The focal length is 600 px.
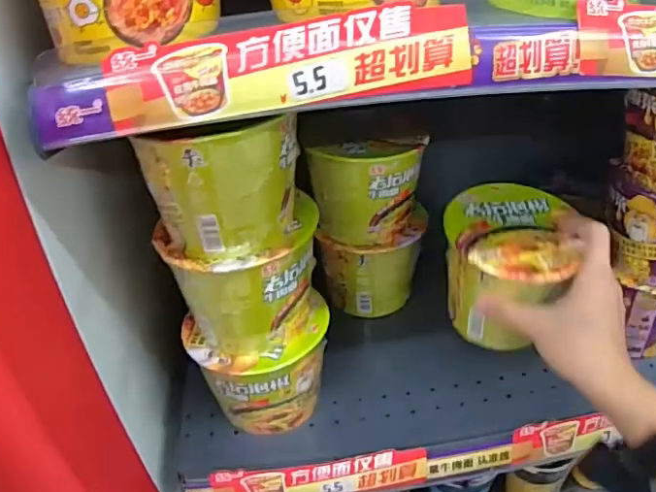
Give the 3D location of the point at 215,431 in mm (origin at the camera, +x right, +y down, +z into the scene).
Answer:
(-110, 183, 561)

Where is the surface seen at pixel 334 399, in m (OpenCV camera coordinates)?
(0.007, 0.156, 0.594)

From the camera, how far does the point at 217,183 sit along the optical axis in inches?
15.86

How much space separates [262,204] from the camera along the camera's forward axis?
434 millimetres

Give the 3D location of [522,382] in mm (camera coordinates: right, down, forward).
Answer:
(200, 140, 580)

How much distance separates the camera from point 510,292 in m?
0.460

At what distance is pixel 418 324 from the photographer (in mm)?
729

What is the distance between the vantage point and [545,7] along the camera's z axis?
0.319 metres

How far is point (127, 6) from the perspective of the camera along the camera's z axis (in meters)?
0.288

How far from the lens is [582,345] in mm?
424

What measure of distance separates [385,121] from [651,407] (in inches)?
15.32

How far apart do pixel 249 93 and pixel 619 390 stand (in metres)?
0.336

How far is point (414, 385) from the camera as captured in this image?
59.4 cm

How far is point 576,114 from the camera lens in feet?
4.181
